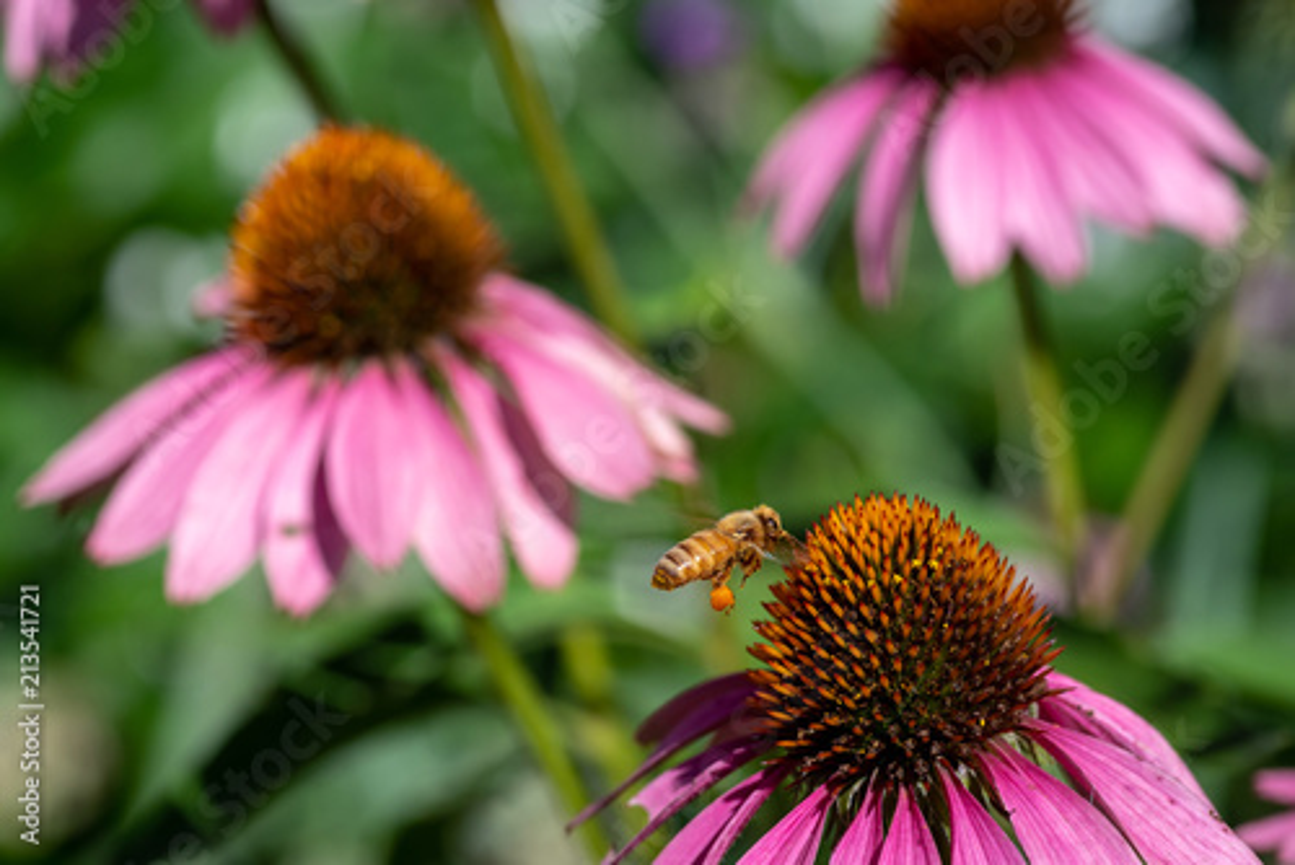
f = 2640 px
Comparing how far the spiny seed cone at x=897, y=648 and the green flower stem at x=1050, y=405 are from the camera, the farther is the green flower stem.
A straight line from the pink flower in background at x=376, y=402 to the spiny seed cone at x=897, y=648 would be seven centimetres long.
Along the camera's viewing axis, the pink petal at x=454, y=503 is twenty-seven centimetres out.
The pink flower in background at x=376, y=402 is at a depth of twenty-eight centimetres.
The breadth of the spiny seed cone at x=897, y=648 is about three centimetres.
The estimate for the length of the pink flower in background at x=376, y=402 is eight centimetres.
